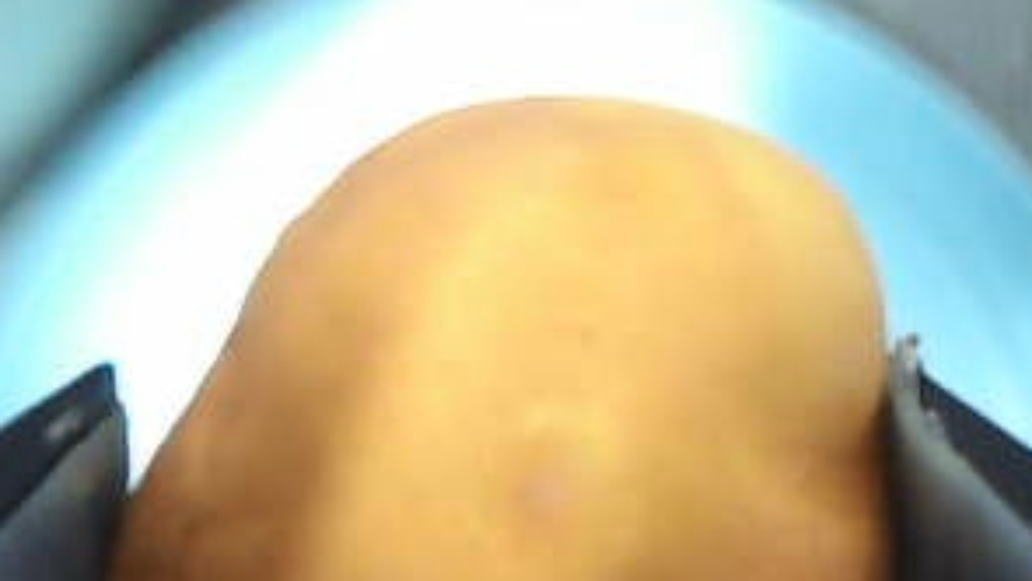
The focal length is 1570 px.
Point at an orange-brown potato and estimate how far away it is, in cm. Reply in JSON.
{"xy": [512, 519], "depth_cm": 10.1}
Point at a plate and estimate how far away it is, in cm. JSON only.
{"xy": [131, 257], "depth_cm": 27.4}
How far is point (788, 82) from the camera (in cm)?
27.8
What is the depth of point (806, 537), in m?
0.110
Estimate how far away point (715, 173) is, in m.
0.122
